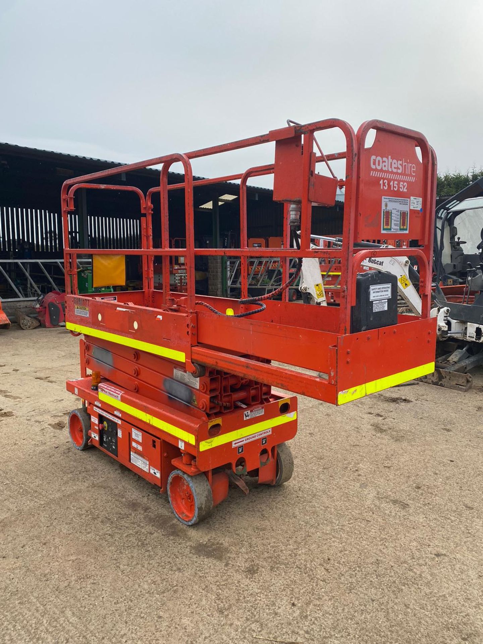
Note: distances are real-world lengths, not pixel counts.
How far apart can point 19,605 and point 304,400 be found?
3.70 metres

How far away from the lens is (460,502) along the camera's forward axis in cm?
329

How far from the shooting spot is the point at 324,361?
2125 mm

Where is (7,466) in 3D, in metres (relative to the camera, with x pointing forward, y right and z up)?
(3.83, -1.90, -1.17)

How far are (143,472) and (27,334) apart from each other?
7.62 metres

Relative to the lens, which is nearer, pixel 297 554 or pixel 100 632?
pixel 100 632

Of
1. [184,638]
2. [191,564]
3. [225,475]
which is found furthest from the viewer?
[225,475]

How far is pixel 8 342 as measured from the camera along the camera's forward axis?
9.03 meters

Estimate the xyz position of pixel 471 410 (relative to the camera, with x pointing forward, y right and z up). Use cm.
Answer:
(528, 258, -99)

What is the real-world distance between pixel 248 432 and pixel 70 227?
14513 mm

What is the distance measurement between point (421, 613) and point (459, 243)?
21.7 feet

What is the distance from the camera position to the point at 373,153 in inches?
85.4

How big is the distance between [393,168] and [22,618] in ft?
9.16

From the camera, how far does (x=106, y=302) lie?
140 inches

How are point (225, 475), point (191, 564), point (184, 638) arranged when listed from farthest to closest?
point (225, 475) → point (191, 564) → point (184, 638)

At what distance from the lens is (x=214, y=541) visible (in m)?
2.85

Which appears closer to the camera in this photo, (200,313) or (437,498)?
(200,313)

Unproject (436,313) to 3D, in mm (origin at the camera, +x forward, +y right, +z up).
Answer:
(6656, 2751, 125)

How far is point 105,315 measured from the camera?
11.7 ft

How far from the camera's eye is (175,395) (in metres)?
3.20

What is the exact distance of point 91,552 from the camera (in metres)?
2.73

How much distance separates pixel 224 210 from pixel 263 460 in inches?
663
